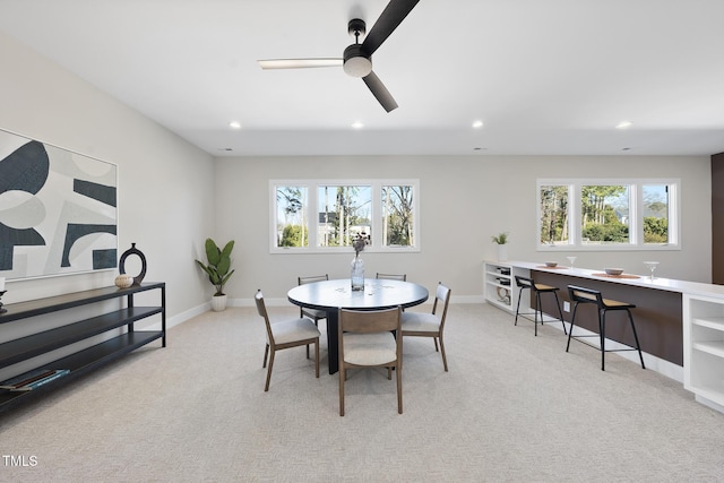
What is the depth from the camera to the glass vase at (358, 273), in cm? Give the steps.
Edges: (357, 256), (357, 291)
Physical span across the line of sight ≈ 36.8 cm
Apparent span = 291 - 256 = 35 px
Focal length ≈ 290 px
Distance = focal length × physical span / apparent span = 290 × 36.8 / 35 = 304.9 cm
